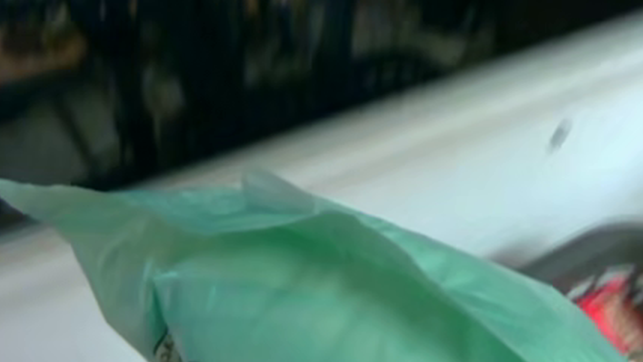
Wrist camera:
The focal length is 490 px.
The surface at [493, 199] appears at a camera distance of 44.7 centimetres.
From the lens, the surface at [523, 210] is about 46.8 centimetres away.
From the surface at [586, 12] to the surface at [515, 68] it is 8.0 centimetres.
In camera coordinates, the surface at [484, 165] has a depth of 42.1 centimetres.
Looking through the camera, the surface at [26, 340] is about 38.3 centimetres away.
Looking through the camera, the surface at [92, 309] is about 38.8 centimetres away.
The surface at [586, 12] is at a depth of 40.4 centimetres.
